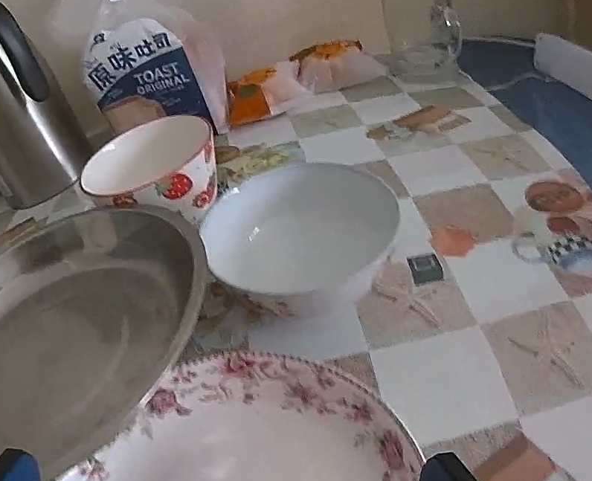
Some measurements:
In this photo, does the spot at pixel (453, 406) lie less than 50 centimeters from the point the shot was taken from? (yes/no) yes
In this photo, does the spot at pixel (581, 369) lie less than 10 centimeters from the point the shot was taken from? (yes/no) no
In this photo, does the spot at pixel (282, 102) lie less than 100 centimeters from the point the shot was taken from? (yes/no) yes
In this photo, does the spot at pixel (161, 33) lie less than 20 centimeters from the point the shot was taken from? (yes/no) no
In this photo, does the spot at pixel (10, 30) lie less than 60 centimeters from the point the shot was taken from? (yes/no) yes
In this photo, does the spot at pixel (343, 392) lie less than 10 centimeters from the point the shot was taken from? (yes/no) no
